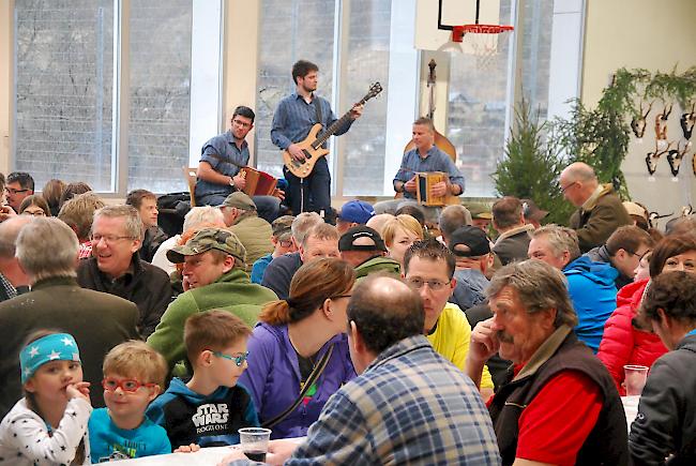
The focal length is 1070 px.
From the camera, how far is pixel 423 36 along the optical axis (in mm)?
13289

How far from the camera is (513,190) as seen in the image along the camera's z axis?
13.7 m

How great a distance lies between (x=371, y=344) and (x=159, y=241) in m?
4.78

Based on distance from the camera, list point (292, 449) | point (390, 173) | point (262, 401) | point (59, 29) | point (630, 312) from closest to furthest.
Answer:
1. point (292, 449)
2. point (262, 401)
3. point (630, 312)
4. point (59, 29)
5. point (390, 173)

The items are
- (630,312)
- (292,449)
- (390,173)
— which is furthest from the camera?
(390,173)

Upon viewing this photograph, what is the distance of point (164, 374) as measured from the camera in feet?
11.4

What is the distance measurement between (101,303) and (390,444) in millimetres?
1730

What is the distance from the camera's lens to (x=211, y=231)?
15.2 feet

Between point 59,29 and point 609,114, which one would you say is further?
point 609,114

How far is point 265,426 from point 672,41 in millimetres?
13728

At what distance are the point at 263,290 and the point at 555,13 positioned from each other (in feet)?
39.8

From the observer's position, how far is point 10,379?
3.63 m

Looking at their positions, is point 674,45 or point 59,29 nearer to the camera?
point 59,29

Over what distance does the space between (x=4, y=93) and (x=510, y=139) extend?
7.44 meters

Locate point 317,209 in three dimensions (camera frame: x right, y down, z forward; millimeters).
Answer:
(-315, -243, 11016)

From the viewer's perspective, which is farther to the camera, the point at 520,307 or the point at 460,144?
the point at 460,144

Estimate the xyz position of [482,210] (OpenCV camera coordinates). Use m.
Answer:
(1.29, -0.22, 10.24)

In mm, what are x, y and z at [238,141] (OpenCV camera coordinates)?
(-1082, -897, 10531)

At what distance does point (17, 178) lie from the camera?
30.3ft

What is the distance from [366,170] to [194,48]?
2977mm

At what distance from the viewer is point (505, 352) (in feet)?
10.9

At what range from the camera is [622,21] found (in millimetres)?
15609

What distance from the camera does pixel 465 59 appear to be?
14828 millimetres
